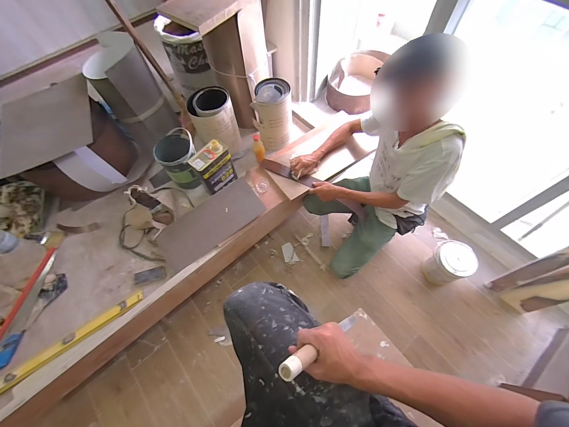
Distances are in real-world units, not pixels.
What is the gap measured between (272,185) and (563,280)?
1236 millimetres

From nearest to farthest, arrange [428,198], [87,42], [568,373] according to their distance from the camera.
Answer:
1. [428,198]
2. [568,373]
3. [87,42]

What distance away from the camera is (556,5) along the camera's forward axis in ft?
2.262

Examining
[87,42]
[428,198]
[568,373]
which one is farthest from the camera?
[87,42]

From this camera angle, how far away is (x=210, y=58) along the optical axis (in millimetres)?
1063

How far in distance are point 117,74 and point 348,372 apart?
1.206 m

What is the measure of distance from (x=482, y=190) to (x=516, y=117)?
14.09 inches

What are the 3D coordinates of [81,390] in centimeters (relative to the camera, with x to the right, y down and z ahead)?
(-87.7, 76.6, 110.4)

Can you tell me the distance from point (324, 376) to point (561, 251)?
1.105 meters

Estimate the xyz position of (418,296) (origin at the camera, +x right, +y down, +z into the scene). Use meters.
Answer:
(0.696, 0.430, 1.325)

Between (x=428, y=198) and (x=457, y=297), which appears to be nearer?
(x=428, y=198)

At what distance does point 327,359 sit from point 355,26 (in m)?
2.202

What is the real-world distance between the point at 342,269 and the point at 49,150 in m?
1.272

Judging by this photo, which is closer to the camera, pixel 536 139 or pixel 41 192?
pixel 536 139

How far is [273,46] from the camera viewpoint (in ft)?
5.314

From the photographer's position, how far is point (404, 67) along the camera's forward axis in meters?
0.751

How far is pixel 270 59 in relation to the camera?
1.693 m

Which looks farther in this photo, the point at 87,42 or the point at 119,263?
the point at 87,42

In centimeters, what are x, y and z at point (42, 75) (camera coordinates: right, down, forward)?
(-144.9, -82.8, 153.0)

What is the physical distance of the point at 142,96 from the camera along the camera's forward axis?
1088 millimetres

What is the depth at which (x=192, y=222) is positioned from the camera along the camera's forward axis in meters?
1.127

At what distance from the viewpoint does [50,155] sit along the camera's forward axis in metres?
0.942

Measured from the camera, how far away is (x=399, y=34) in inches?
71.58
